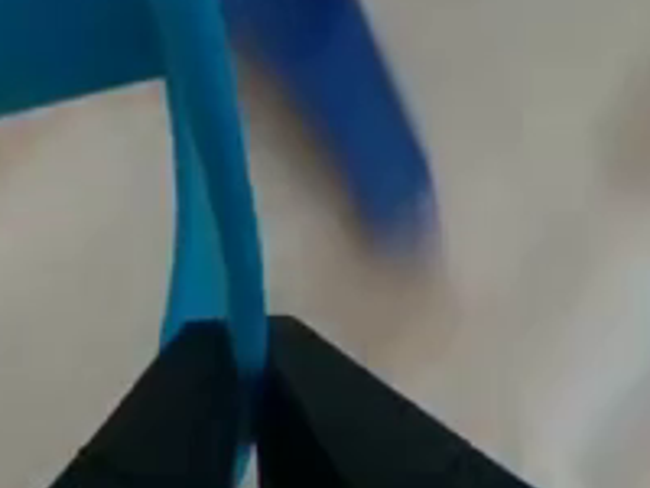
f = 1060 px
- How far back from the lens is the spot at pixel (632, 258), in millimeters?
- 416 millimeters
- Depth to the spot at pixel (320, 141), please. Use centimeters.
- 33.6 centimeters
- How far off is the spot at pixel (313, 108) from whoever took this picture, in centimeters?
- 33.1 centimeters
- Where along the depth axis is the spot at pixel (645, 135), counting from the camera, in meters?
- 0.434 meters
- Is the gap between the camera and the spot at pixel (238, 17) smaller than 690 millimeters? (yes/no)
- yes
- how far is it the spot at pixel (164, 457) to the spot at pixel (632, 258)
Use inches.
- 14.3 inches
